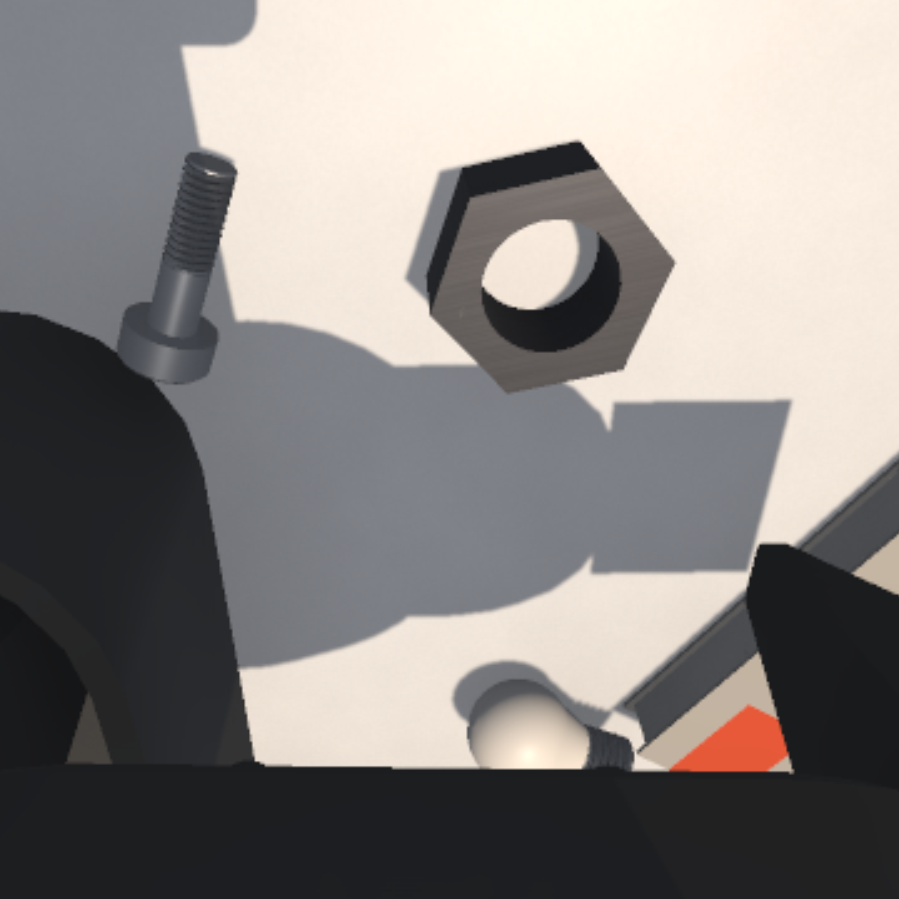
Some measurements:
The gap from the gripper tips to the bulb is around 5.8cm.
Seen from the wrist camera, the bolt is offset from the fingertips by 3.8cm left.
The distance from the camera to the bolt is 13.2cm.
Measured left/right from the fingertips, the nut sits 2.3cm right.
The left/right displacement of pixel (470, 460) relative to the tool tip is 0.8cm right.
